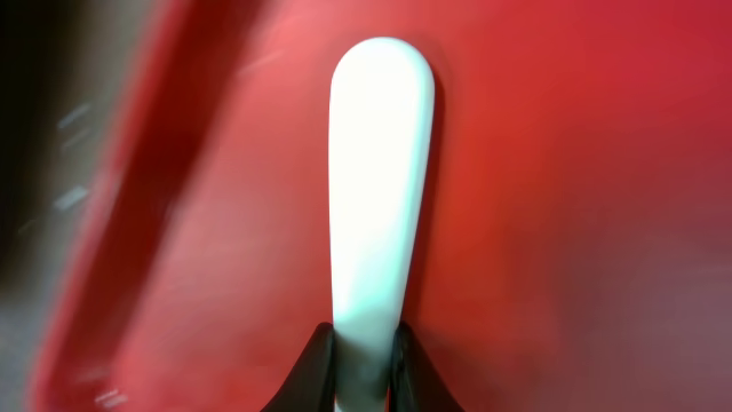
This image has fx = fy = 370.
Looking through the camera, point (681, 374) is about 3.4 in away.
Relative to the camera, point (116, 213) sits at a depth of 4.3 in.
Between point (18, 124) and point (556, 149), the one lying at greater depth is point (18, 124).
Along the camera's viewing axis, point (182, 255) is 4.3 in out.
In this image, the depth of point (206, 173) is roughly 3.9 in.
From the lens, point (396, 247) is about 3.3 in away.
